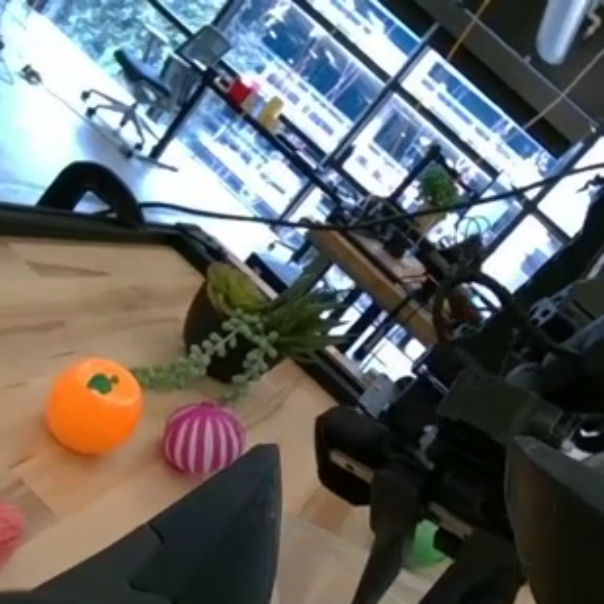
Q1. Judging by the image, how wide do you think the toy orange at (94,409) is?
A1. 4.8 centimetres

Q2. Pick the nearer of the striped ball at (202,440) and the toy orange at (94,409).
A2. the toy orange

